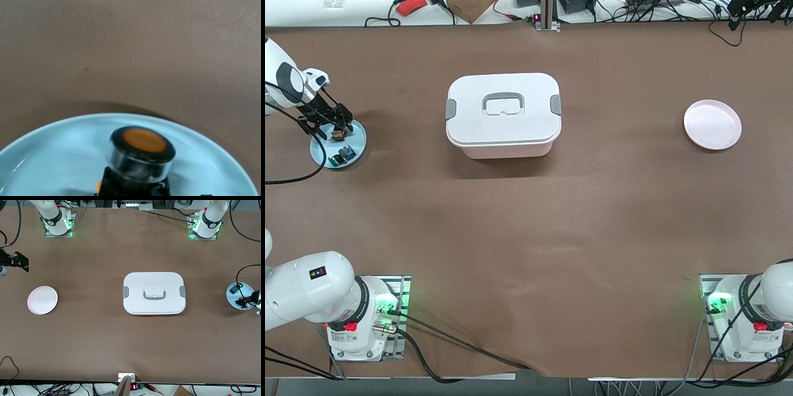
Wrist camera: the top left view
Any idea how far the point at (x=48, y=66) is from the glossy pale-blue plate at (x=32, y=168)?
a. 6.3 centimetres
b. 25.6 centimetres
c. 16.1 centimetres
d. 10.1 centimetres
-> a
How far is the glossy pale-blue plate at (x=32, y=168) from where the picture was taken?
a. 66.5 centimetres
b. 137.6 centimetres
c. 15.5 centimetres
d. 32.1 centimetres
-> c
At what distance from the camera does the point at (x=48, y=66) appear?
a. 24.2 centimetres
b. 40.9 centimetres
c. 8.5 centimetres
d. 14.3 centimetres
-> d
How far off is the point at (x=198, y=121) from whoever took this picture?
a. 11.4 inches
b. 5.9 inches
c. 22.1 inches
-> b
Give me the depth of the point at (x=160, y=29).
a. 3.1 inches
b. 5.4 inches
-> b
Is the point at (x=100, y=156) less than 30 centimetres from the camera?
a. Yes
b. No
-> a
